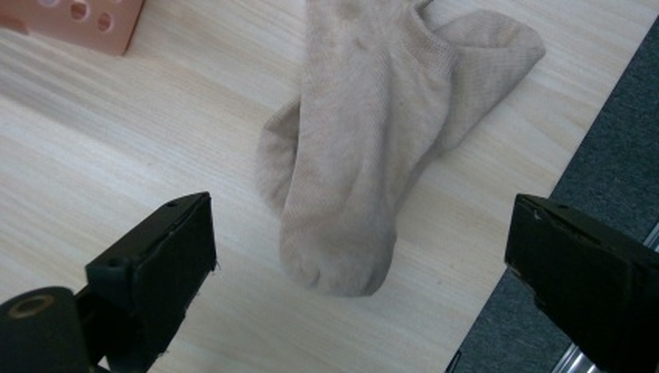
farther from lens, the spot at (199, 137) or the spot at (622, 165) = the spot at (622, 165)
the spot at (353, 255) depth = 18.8 centimeters
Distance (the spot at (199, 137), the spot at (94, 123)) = 6.3 centimeters
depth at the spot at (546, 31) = 16.6 centimeters
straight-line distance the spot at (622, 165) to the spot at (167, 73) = 97.4 centimeters
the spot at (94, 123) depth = 19.1 centimeters
